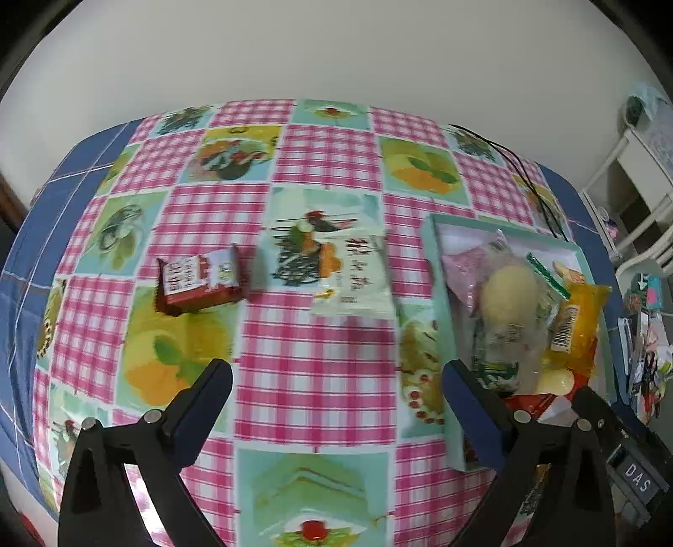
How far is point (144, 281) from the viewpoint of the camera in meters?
0.20

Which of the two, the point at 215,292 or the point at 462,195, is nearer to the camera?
the point at 215,292

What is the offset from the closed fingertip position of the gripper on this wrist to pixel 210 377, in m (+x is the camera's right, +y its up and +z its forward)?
(-0.048, 0.001, -0.043)

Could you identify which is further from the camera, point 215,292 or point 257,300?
point 257,300

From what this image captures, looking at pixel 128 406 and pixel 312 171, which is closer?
pixel 128 406

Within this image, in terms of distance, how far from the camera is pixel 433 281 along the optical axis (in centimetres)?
21.4

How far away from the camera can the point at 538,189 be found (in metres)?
0.33

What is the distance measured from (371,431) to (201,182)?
0.30m

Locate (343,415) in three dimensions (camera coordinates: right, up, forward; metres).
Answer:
(0.006, -0.093, 0.175)

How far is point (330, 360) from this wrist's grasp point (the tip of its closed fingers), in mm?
64

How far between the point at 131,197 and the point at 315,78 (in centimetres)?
32.1

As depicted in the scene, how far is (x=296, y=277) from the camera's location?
217 mm

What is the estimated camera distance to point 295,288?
21.3 cm

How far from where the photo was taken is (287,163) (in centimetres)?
27.0

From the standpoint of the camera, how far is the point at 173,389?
16.5cm

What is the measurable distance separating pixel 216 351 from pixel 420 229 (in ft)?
0.71

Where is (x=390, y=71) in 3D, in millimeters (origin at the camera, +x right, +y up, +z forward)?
(88, 344, 294)

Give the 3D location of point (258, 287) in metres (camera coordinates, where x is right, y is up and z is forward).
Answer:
(-0.064, 0.002, 0.210)

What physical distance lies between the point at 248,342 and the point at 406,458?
15.3 centimetres

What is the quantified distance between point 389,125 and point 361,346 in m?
0.32

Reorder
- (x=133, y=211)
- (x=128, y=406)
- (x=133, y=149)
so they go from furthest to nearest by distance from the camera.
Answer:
1. (x=133, y=149)
2. (x=133, y=211)
3. (x=128, y=406)

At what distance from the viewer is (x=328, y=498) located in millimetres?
144

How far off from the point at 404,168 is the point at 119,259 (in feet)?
1.14

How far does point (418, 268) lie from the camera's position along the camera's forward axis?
0.23 m

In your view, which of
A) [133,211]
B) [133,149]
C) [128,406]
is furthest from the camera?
[133,149]

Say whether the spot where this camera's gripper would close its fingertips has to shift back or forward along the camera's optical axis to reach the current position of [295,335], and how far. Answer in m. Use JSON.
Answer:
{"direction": "forward", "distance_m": 0.066}

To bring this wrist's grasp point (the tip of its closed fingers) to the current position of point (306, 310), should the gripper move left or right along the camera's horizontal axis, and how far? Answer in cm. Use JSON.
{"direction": "left", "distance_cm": 2.2}
